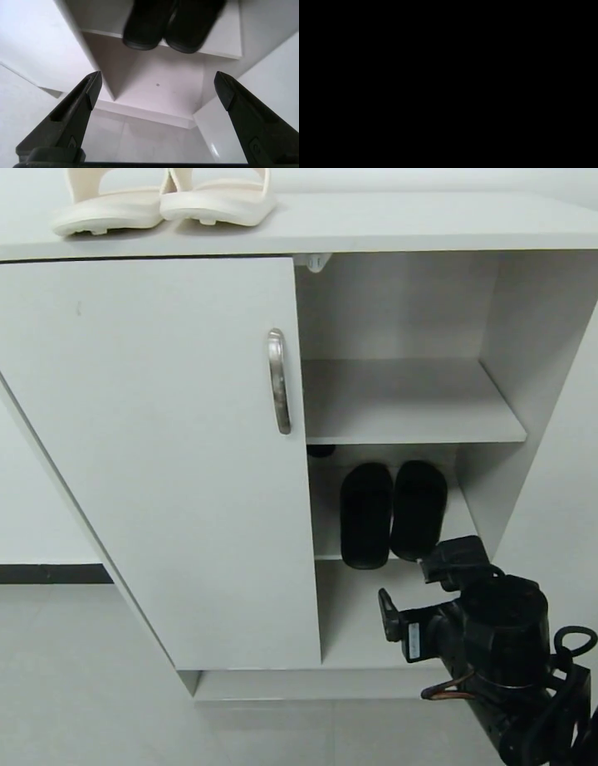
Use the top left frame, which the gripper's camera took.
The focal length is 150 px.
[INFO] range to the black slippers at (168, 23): 0.260 m.
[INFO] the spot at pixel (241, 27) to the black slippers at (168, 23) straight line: 0.132 m.
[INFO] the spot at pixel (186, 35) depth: 0.249 m.
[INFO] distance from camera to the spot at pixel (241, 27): 0.269 m.
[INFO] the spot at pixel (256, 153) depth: 0.080 m.
